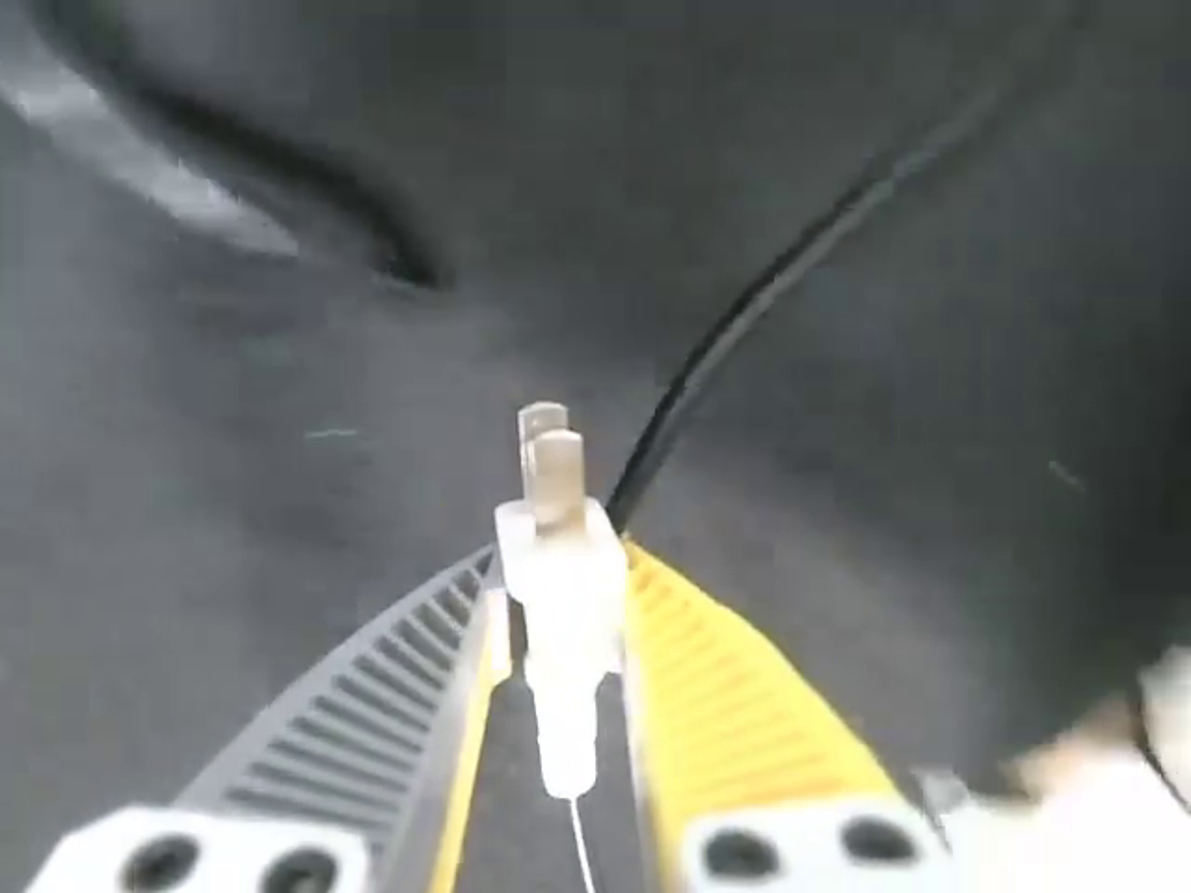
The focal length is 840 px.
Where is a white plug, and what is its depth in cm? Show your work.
Position in the image: (564, 559)
Edge pixels: (526, 607), (627, 587)
Span in pixels = √((627 − 526)² + (607 − 587)²) = 103 px
Physical span ≈ 1.4 cm
Distance = focal length × physical span / span in pixels = 840 × 1.4 / 103 = 11.4 cm
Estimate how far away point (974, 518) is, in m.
0.17
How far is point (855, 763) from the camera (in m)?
0.08
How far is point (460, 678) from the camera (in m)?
0.10
